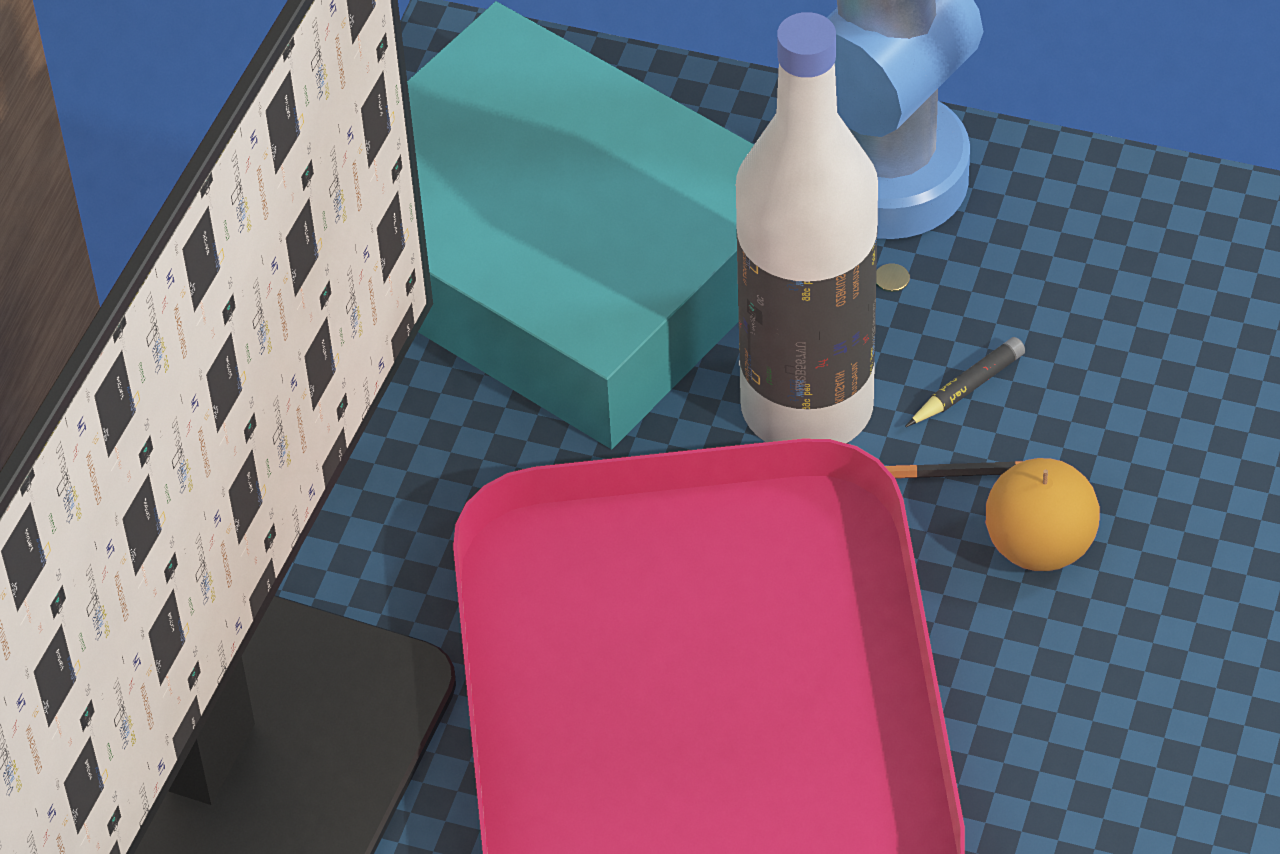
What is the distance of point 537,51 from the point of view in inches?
92.26

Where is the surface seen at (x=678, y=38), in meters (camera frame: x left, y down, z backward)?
(-0.036, -0.359, -3.651)

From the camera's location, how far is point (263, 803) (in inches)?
82.12

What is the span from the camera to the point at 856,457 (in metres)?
2.19

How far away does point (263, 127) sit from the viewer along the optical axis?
1.86 m

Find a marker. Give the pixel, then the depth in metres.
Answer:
[970,379], 2.246 metres

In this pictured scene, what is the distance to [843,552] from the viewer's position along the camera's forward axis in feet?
7.16

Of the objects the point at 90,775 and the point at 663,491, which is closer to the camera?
the point at 90,775

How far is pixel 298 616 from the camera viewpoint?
216.0 centimetres

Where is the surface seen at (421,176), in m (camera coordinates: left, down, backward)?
(0.126, -0.145, -2.285)

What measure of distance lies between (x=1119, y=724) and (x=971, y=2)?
1.413 feet

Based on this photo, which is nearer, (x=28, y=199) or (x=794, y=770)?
(x=794, y=770)

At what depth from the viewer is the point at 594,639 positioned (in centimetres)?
215.3

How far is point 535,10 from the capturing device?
12.073ft

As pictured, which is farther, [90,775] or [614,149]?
[614,149]

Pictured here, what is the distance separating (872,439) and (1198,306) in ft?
0.70

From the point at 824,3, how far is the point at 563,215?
1453mm

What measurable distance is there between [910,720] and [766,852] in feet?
0.37

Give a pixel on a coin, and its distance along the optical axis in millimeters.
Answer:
(892, 277), 2307 millimeters
